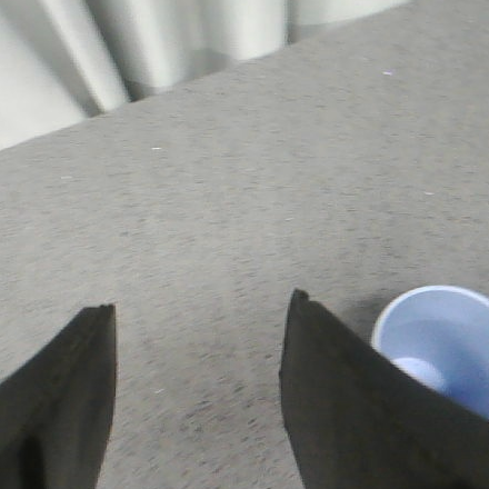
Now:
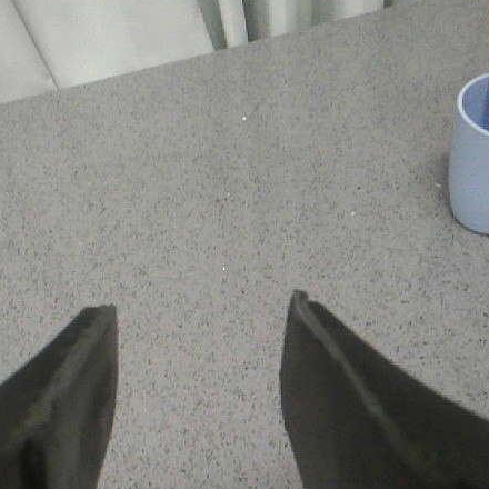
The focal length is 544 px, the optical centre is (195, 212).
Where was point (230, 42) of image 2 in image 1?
[105, 107]
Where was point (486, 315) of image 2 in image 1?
out of view
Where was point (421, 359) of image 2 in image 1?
out of view
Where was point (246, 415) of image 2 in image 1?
out of view
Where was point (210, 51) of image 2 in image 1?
[81, 120]
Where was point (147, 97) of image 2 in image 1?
[4, 203]
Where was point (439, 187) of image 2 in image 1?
hidden
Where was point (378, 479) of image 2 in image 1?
on the gripper
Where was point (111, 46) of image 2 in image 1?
out of view
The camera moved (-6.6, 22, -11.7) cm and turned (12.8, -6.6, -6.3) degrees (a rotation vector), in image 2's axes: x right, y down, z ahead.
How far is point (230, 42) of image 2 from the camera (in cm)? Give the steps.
Match in image 1: (105, 107)
Lens distortion: small
Without the rotation = (105, 107) rotated by (-12.8, 6.6, 6.3) degrees = (175, 225)
Parallax in y = 225 - 42 = 183 px
Pixels from centre = 225 - 212 = 13 px
Depth = (focal length · move down - pixels from centre · move ahead) / parallax = (544 · 22 - 13 · (-11.7)) / 183 = (11968 - (-152.1)) / 183 = 12120.1 / 183 = 66.2 cm
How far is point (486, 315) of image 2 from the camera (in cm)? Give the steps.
Match in image 1: out of view, so can't triangulate
Depth ≈ 37.9 cm
